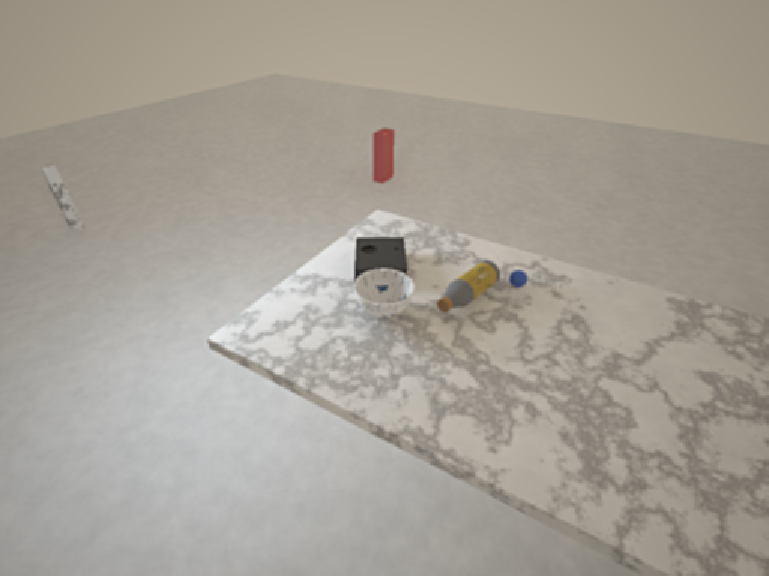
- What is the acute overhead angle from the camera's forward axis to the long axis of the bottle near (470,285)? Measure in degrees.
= 43
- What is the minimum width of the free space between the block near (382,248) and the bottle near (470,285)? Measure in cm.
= 9.6
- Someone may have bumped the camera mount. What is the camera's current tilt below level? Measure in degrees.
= 37
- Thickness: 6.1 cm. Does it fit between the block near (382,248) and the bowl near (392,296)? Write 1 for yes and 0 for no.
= 0
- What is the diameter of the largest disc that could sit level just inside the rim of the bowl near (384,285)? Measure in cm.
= 11.3
